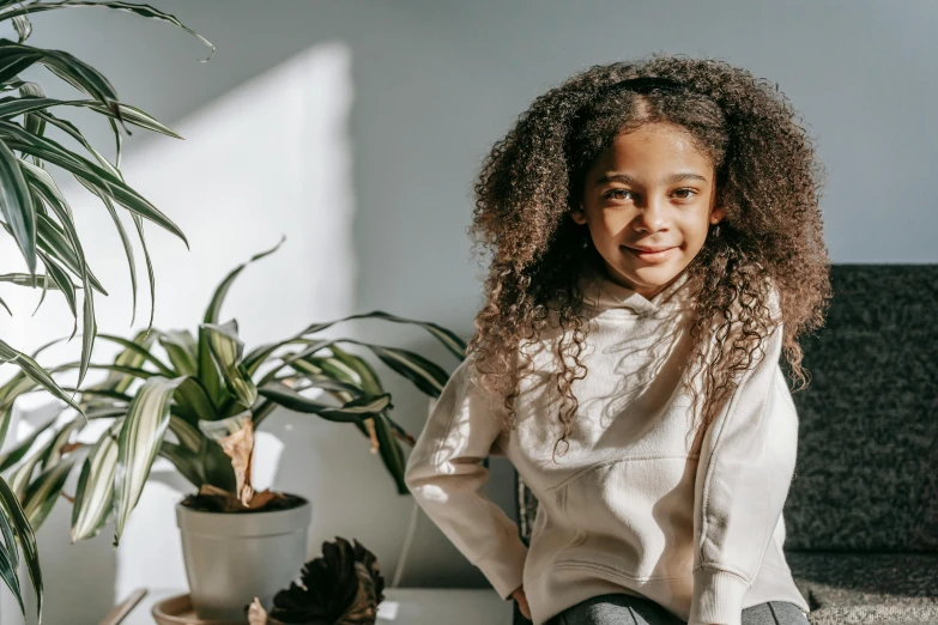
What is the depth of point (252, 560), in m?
1.294
